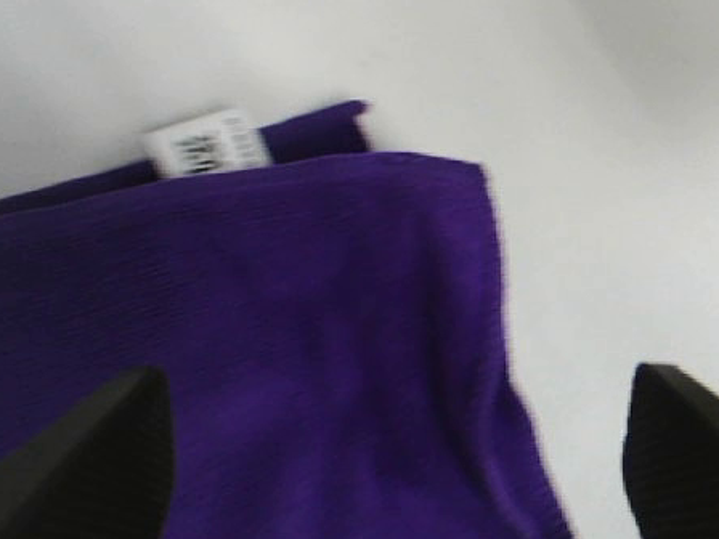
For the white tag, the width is 15 millimeters.
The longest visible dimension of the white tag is 30 millimeters.
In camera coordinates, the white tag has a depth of 206 millimeters.
